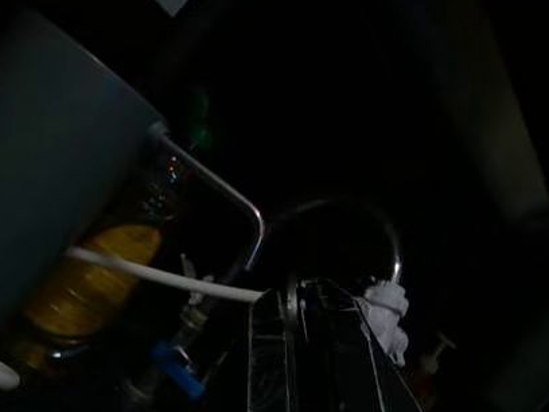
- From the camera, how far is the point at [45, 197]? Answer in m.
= 0.388
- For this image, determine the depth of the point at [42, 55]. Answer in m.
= 0.377
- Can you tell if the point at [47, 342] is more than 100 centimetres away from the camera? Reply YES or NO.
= NO.
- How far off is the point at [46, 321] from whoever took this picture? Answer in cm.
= 49.1
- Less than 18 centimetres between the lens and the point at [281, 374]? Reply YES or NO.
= YES.
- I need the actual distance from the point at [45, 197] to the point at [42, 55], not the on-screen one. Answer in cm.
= 9.7
